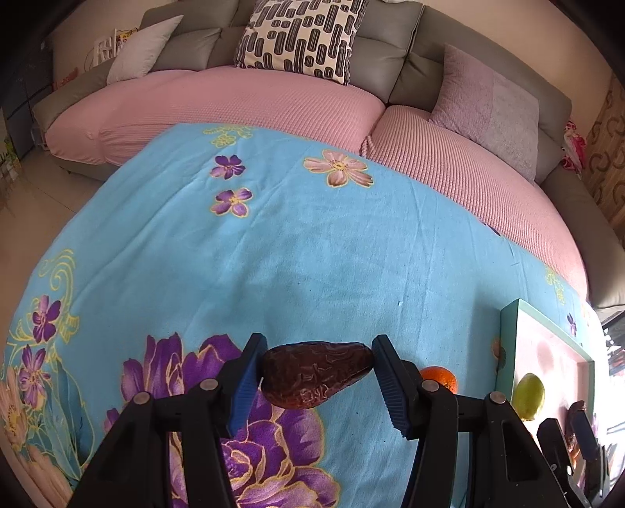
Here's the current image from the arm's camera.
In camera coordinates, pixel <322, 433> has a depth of 13.8 cm.
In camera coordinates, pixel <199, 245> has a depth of 19.1 cm.
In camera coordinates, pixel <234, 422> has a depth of 6.6 cm.
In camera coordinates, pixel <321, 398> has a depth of 9.6 cm.
